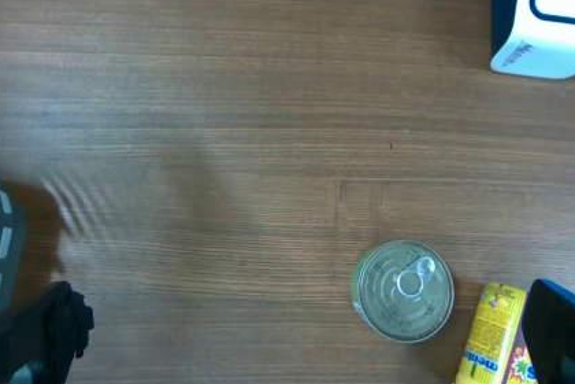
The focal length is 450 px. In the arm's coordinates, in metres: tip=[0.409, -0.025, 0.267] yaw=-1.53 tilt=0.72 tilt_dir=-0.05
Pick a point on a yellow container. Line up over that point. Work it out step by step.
Yellow container: at (496, 372)
Going straight down, the gripper lands at: (273, 275)
Gap right in the image ≈ 0.159 m
Gap up in the image ≈ -0.065 m
Image right, in the arm's axes = (cos(yaw), sin(yaw)) = (cos(-1.53), sin(-1.53)) = (0.041, -0.999)
Image up, in the arm's axes = (-sin(yaw), cos(yaw)) = (0.999, 0.041)
Move = gap right × image right + gap up × image up = 0.159 × (0.041, -0.999) + (-0.065) × (0.999, 0.041) = (-0.058, -0.162) m
New position = tip + move = (0.409, -0.025) + (-0.058, -0.162) = (0.351, -0.187) m
Distance to move = √((-0.058)² + (-0.162)²) = 0.172 m
Lined up already (within 0.02 m)? 0.172 ≥ 0.02, so no
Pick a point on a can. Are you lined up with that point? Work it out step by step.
Can: at (401, 279)
Going straight down, the gripper lands at: (273, 275)
Gap right in the image ≈ 0.098 m
Gap up in the image ≈ -0.001 m
Image right, in the arm's axes = (cos(yaw), sin(yaw)) = (cos(-1.53), sin(-1.53)) = (0.041, -0.999)
Image up, in the arm's axes = (-sin(yaw), cos(yaw)) = (0.999, 0.041)
Move = gap right × image right + gap up × image up = 0.098 × (0.041, -0.999) + (-0.001) × (0.999, 0.041) = (0.003, -0.098) m
New position = tip + move = (0.409, -0.025) + (0.003, -0.098) = (0.412, -0.123) m
Distance to move = √(0.003² + (-0.098)²) = 0.098 m
Lined up (within 0.02 m)? 0.098 ≥ 0.02, so no
